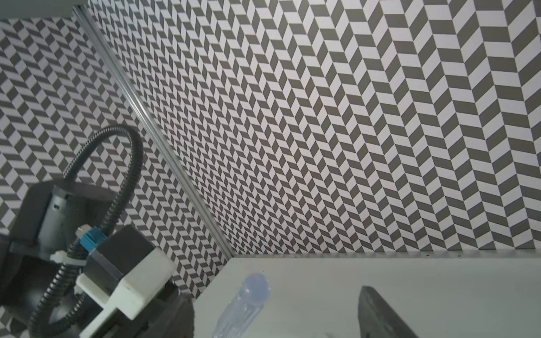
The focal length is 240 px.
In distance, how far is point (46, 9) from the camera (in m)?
0.648

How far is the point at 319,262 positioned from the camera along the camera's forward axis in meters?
0.630

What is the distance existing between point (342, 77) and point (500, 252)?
40.1cm

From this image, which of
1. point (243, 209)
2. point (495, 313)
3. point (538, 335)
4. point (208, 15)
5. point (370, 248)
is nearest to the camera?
point (538, 335)

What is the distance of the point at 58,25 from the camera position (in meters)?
0.711

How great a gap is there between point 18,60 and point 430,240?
1090 millimetres

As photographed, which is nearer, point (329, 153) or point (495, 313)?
point (495, 313)

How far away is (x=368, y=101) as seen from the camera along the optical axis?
1.406 ft

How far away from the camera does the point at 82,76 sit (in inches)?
28.66

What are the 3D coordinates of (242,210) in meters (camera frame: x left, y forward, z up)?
(0.089, 0.780, -0.133)

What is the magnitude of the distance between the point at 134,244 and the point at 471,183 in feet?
1.632

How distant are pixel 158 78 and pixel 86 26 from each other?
0.948 ft

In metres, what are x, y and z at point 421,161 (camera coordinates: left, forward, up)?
(-0.275, 0.431, 0.012)

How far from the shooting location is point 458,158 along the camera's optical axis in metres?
0.396

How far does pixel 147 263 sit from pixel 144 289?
1.5cm

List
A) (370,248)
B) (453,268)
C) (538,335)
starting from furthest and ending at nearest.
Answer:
(370,248), (453,268), (538,335)

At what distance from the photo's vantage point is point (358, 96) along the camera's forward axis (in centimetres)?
43.4

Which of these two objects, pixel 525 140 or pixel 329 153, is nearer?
pixel 525 140

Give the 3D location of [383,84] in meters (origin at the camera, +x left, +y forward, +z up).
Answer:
(-0.193, 0.406, 0.135)

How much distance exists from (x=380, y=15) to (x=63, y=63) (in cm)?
85.4

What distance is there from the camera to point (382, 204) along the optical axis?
509 millimetres

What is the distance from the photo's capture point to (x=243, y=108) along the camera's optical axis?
57.9cm

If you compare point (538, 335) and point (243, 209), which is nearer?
point (538, 335)
